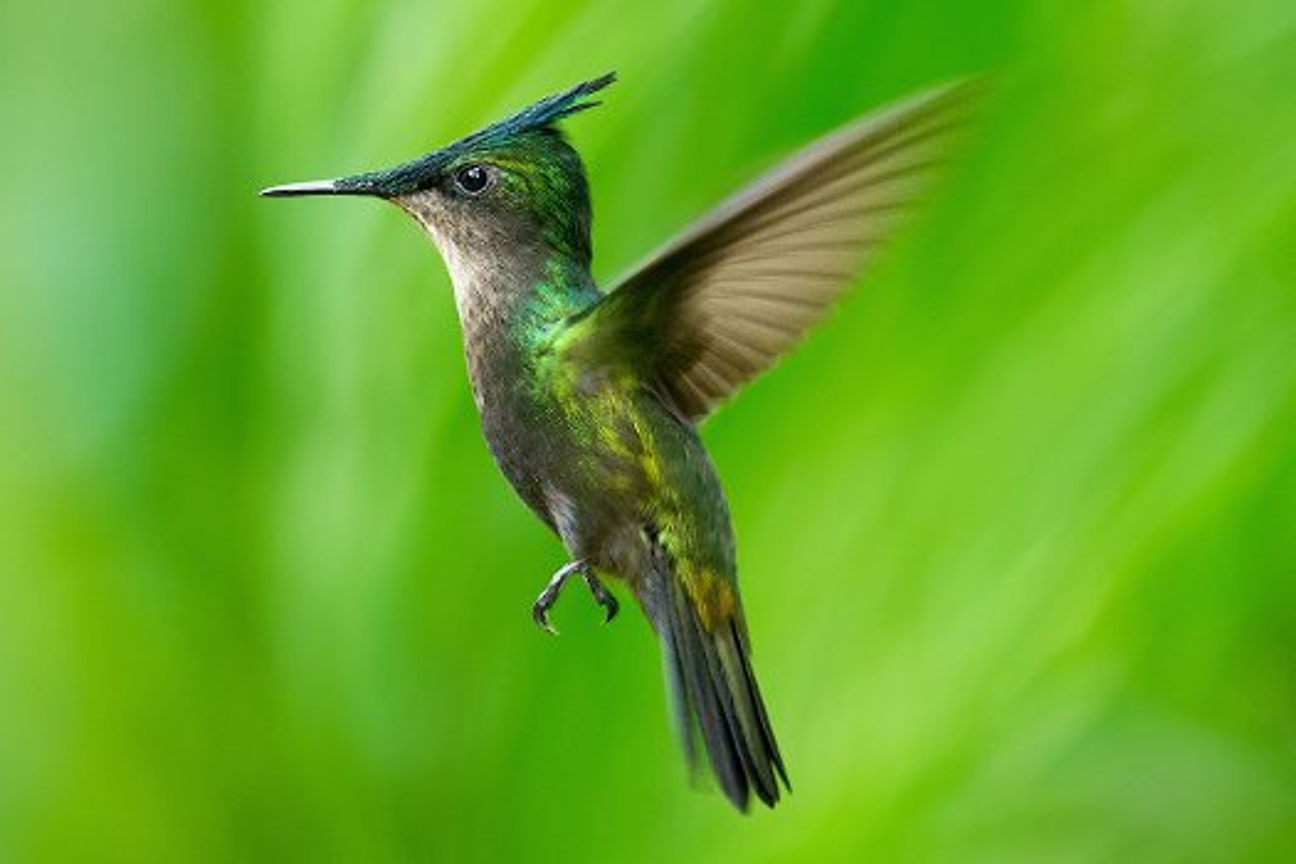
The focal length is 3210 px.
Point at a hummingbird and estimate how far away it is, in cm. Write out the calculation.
Location: (652, 361)
Endpoints: (608, 80), (734, 805)
Size in pixels = √((734 - 608)² + (805 - 80)²) = 736 px
Physical size ≈ 7.8 cm
Distance from the camera = focal length × physical size / size in pixels = 3210 × 7.8 / 736 = 34.0 cm
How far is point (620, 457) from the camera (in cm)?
35.6
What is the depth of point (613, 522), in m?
0.356
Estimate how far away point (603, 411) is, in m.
0.353
